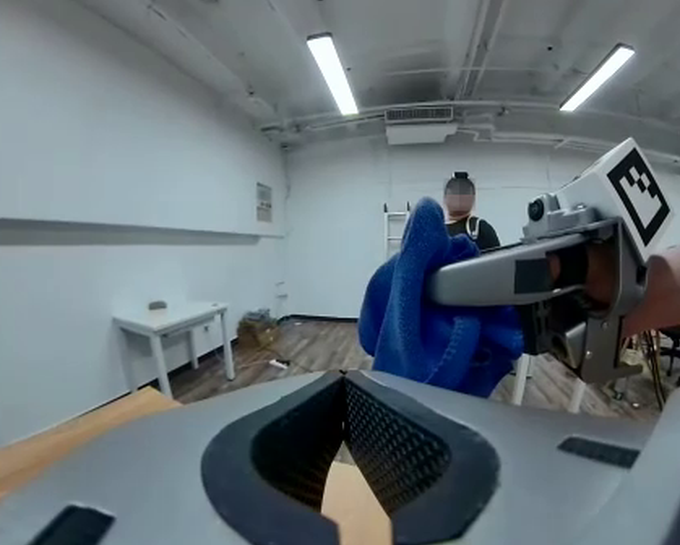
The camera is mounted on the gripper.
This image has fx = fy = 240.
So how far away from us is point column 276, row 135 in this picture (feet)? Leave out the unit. 11.8
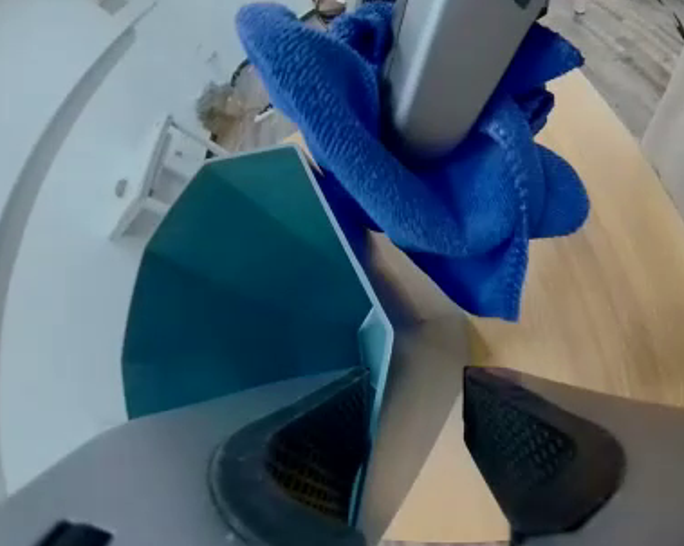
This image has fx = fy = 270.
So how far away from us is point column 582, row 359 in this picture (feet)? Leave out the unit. 0.8
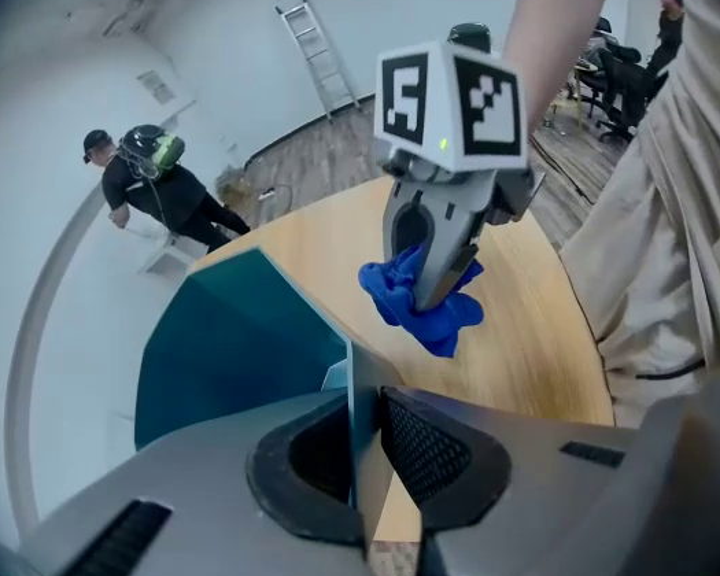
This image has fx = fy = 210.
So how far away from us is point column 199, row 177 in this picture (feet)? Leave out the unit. 7.5
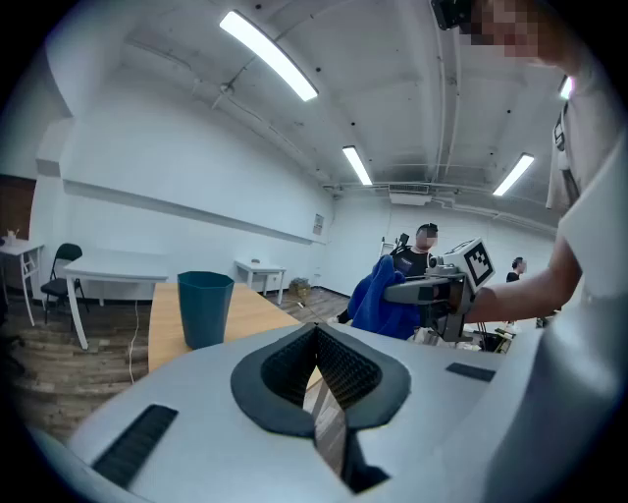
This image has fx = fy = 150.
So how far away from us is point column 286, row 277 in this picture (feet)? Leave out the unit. 12.4
